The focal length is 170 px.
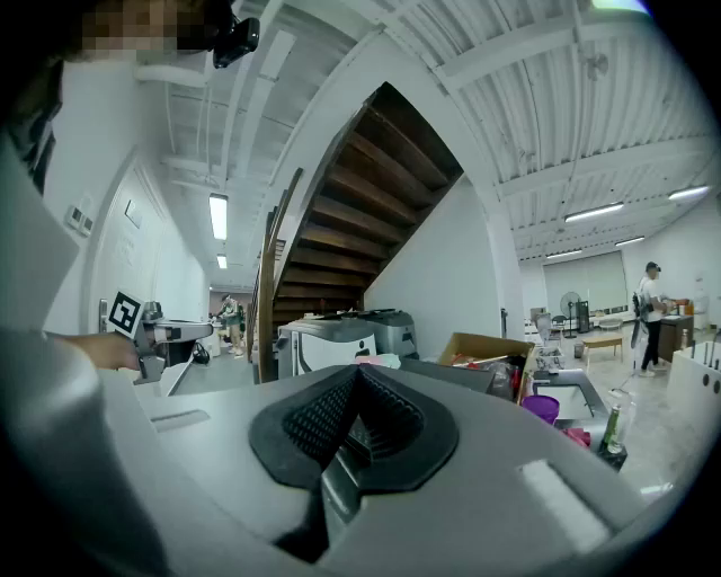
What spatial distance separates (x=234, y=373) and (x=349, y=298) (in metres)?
2.519

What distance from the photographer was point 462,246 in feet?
4.916

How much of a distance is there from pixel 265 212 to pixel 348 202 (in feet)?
5.005

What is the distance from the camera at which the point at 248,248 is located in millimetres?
3184

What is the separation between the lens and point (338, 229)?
1594 mm

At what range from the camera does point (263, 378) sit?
5.192 feet

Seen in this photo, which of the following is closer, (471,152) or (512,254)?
(471,152)

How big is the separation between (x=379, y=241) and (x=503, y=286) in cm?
164.9

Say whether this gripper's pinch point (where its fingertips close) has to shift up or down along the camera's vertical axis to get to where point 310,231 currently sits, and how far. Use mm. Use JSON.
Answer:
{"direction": "up", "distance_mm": 511}

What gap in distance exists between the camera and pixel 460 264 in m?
1.507

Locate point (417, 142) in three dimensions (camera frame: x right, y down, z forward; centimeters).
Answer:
(47.8, -120.6, 116.8)

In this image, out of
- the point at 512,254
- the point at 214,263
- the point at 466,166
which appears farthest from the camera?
the point at 214,263

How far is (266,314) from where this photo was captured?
1.718m

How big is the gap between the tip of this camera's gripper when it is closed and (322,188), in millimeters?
1401

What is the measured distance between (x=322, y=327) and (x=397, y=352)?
0.799 meters

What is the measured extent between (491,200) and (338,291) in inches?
89.16

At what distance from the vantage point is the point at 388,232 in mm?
1769

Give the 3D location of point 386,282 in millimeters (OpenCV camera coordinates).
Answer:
(328, -19, 2155)

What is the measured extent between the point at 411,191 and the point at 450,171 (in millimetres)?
554

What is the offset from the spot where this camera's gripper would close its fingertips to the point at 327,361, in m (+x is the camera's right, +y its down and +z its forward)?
(-0.189, 0.393, 0.814)

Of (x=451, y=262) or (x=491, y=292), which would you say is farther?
(x=451, y=262)

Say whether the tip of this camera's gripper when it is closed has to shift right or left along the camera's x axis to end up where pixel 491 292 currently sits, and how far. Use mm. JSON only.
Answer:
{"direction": "right", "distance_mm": 1167}

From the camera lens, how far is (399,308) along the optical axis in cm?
198.6

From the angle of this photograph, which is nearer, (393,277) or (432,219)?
(432,219)

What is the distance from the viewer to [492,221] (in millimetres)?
1830

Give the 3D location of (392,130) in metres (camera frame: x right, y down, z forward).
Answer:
(0.223, -1.095, 0.959)

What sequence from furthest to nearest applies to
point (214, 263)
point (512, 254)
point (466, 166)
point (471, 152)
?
1. point (214, 263)
2. point (512, 254)
3. point (466, 166)
4. point (471, 152)
